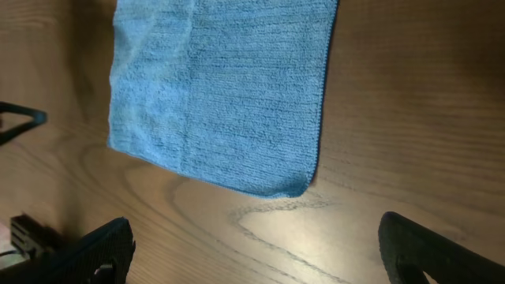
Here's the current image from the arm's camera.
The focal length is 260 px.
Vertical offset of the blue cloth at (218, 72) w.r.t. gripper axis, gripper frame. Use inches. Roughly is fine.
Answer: up by 1 inch
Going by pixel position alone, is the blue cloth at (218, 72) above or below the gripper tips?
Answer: above
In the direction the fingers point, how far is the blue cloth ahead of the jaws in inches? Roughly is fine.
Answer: ~8 inches
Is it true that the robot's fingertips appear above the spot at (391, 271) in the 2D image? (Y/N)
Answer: Y
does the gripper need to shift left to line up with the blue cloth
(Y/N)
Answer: Y
